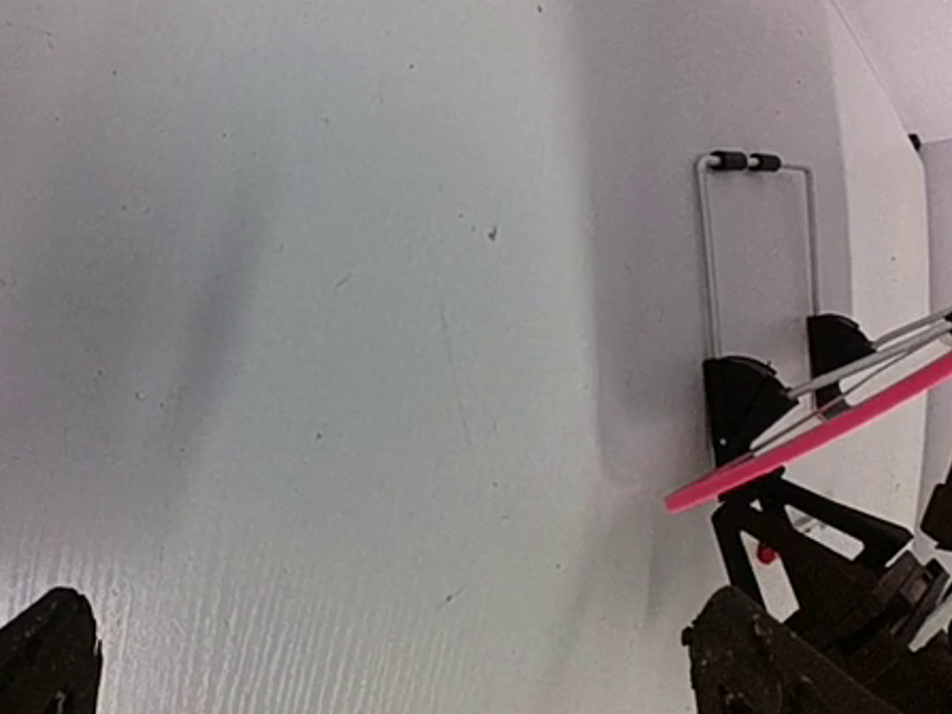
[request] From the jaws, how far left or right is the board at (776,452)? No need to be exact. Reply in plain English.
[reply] It's 12 centimetres to the right.
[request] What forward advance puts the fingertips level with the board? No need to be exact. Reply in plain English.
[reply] Close to 10 centimetres.
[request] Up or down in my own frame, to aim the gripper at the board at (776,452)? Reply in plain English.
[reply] It's down in the gripper's frame.
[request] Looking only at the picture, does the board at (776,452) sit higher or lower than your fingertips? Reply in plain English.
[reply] In the picture, the board at (776,452) appears higher than the fingertips.
